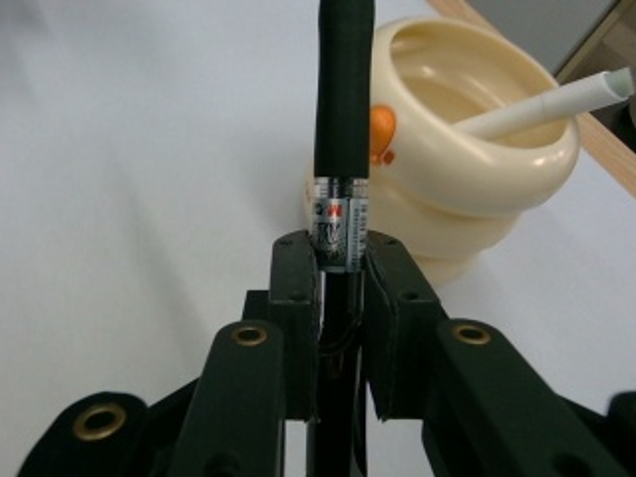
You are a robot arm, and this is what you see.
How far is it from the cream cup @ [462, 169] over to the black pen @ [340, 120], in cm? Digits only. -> 7.5
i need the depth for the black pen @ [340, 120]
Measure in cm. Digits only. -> 9.2
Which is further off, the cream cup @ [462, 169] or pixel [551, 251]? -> pixel [551, 251]
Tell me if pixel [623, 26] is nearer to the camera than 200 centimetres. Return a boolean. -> true
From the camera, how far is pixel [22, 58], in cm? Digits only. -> 24.8
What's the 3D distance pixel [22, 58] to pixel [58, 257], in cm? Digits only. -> 14.2
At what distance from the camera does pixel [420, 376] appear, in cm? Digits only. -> 8.0
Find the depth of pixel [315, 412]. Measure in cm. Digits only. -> 8.4
